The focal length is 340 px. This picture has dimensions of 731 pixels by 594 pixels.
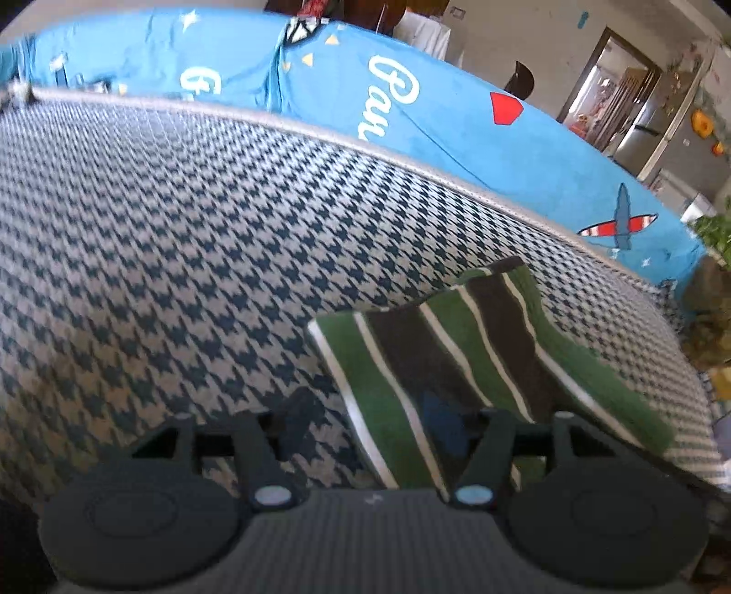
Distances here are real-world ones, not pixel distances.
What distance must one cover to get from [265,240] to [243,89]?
320 millimetres

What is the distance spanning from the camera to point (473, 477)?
66 millimetres

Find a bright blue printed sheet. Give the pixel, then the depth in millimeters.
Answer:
(411, 114), 432 millimeters

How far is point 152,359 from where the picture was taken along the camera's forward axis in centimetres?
17.3

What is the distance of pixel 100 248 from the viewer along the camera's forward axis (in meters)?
0.210

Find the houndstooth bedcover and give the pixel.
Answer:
[183,238]

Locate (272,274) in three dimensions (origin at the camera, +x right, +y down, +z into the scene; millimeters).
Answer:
(-78, -32, 256)

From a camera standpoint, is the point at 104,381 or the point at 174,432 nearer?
the point at 174,432

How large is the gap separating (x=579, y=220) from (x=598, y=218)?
45mm

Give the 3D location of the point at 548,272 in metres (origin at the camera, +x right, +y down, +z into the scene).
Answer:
(0.226, -0.056, 0.398)

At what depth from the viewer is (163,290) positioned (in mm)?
208

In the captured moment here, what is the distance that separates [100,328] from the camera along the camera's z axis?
0.169 metres

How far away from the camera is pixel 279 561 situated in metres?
0.043

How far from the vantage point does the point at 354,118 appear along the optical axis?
0.436m

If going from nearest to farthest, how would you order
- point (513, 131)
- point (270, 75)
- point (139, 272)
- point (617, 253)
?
point (139, 272), point (270, 75), point (513, 131), point (617, 253)

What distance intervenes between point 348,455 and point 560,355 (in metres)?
0.152

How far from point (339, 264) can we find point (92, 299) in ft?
0.666

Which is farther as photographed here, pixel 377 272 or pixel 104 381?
pixel 377 272

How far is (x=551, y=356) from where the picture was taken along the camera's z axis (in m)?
0.206

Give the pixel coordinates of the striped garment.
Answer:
[480, 366]
